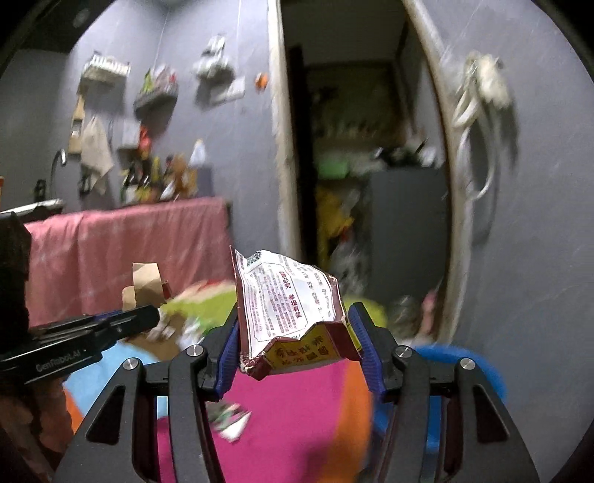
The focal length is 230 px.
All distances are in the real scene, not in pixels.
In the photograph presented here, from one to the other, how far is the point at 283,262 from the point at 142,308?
0.379 ft

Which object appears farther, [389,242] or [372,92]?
[372,92]

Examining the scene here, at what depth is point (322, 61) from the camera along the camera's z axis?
1689mm

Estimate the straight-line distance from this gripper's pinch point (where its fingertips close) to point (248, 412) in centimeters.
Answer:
17.4

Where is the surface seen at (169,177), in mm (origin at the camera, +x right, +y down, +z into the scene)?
(-568, -321, 896)

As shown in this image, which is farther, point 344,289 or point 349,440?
point 344,289

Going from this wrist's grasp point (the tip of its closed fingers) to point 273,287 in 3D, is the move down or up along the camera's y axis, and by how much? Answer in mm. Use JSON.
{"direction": "up", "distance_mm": 18}

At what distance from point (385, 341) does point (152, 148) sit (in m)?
1.295

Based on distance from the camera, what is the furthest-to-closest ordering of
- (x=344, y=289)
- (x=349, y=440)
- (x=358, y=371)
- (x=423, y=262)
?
(x=344, y=289) > (x=423, y=262) > (x=358, y=371) > (x=349, y=440)

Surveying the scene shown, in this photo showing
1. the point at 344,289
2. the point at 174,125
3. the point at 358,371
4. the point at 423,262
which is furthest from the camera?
the point at 344,289

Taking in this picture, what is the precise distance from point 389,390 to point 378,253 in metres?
1.192

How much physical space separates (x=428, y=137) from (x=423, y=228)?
77.2 cm

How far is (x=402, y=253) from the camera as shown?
1.149 metres

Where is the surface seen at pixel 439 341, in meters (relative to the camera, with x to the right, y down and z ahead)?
(0.692, 0.447, 0.865)

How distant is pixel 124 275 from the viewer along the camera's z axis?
411 millimetres

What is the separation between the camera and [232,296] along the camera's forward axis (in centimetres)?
51.0

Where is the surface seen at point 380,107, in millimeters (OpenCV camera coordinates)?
(808, -1321, 1747)

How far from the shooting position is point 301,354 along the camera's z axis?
8.9 cm

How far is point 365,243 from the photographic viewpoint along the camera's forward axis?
1433mm

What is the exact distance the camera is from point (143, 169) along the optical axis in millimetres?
786

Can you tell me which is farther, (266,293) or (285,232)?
(285,232)

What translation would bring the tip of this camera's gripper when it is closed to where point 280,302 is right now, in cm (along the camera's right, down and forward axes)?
(-0.7, -1.2, -3.0)

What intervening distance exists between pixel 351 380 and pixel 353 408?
1.61 inches

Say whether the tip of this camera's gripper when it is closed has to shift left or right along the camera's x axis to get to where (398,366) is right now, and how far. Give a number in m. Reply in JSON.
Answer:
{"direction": "right", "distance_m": 0.037}

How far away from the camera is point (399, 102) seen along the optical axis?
5.442 ft

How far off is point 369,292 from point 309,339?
50.21 inches

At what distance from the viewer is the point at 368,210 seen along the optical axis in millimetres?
1216
